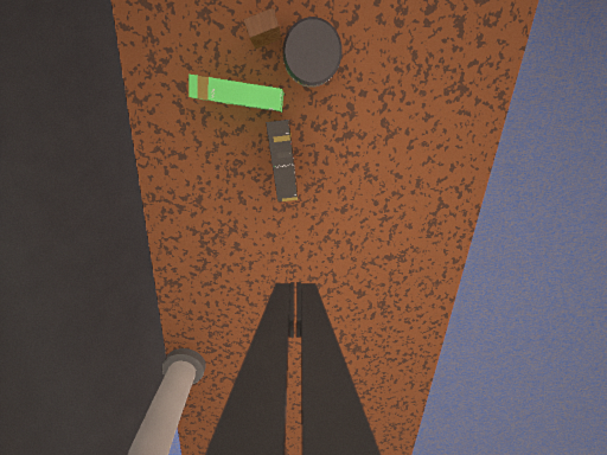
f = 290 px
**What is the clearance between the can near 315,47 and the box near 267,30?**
7 millimeters

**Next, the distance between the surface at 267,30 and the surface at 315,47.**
73 millimeters

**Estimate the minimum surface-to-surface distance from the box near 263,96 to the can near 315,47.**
24 millimeters

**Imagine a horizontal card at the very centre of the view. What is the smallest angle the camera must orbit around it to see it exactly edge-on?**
69°

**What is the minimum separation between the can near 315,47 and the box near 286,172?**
54 millimeters

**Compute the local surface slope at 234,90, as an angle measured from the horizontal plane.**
0°

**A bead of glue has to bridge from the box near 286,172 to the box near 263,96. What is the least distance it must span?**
12 millimeters

